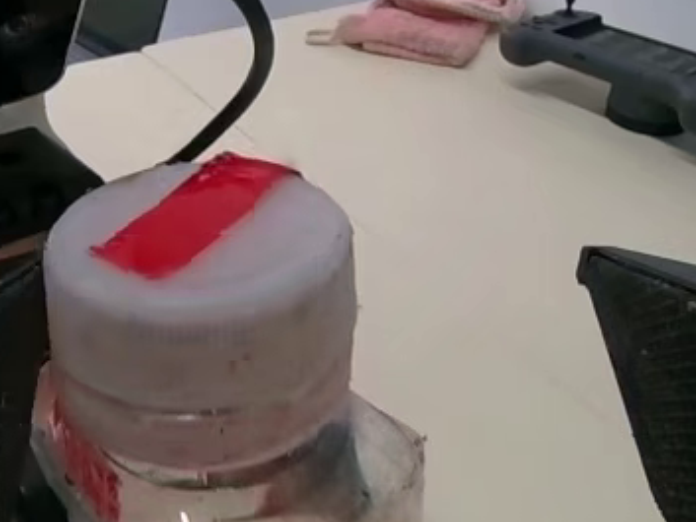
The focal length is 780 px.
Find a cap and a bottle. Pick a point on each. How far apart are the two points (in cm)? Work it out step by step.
Cap: pixel (200, 282), depth: about 8.7 cm
Bottle: pixel (208, 448), depth: about 9.2 cm
Difference in the image plane: about 2.0 cm
Depth difference = 9.2 - 8.7 = 0.5 cm
Distance = sqrt(difference in the image plane^2 + depth difference^2) = sqrt(2.0^2 + 0.5^2) = 2.1 cm
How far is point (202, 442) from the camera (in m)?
0.09
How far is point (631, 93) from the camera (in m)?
0.61
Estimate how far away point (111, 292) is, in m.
0.09
